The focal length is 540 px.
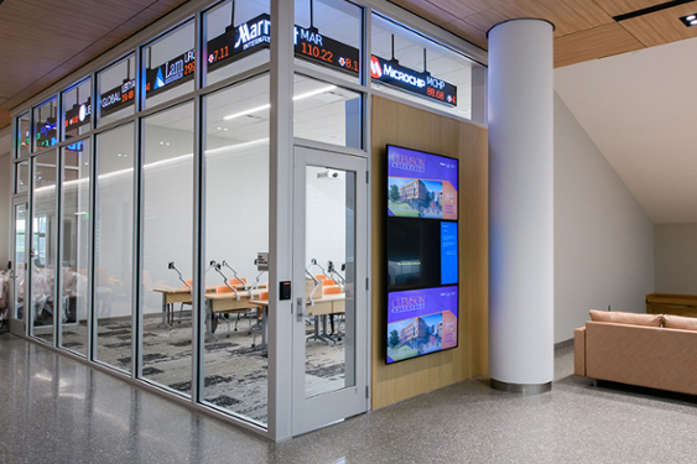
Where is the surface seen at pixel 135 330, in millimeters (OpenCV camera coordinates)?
(-2211, 1028, 5533)

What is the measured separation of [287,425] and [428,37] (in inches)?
151

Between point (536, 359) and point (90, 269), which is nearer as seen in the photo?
point (536, 359)

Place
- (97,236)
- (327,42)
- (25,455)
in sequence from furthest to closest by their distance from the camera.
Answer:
(97,236) > (327,42) > (25,455)

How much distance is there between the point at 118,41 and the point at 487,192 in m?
4.37

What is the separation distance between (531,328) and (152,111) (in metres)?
4.30

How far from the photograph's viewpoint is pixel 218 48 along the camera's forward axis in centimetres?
463

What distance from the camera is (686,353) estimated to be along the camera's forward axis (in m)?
4.95

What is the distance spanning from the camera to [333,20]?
4470 mm

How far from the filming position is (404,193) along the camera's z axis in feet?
16.0

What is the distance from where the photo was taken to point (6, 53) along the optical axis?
6.09m

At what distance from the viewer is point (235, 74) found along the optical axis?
4435mm

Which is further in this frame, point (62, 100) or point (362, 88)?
point (62, 100)

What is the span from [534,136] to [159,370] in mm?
4325

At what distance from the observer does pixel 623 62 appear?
780 centimetres

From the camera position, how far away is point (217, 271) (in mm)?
4669

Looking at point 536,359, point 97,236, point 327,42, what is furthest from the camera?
point 97,236

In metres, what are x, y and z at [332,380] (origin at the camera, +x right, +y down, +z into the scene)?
(-0.13, 1.21, 4.38)

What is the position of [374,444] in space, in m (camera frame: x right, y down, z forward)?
(0.19, 1.54, 3.87)

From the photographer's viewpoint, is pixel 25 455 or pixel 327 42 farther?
pixel 327 42

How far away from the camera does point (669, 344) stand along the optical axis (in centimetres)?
505

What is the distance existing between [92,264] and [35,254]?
7.17 feet

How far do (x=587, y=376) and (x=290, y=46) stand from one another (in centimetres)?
440
